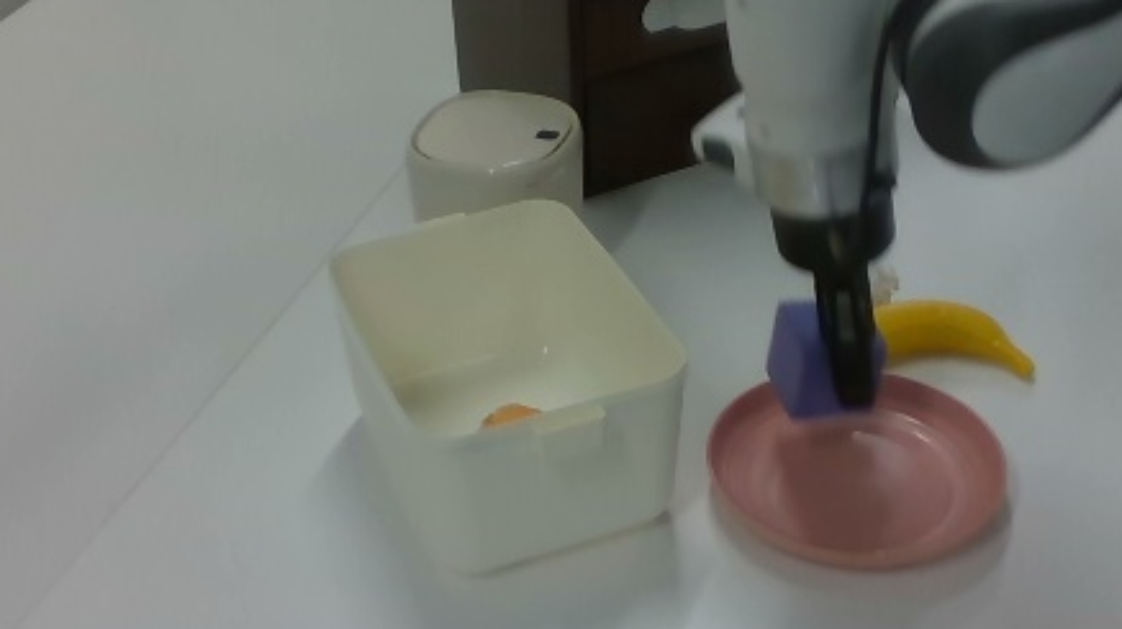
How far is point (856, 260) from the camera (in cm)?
95.6
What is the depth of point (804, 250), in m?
0.958
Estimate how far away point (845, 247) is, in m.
0.950
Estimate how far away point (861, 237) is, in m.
0.947
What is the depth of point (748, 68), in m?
0.875
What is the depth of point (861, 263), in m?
0.959
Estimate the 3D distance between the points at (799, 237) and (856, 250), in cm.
3.5
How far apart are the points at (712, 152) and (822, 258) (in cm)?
9.6
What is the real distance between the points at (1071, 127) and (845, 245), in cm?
18.2
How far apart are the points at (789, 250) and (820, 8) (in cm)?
18.3
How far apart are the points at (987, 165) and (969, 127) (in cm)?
3.1
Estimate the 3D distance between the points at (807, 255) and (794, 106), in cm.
11.7
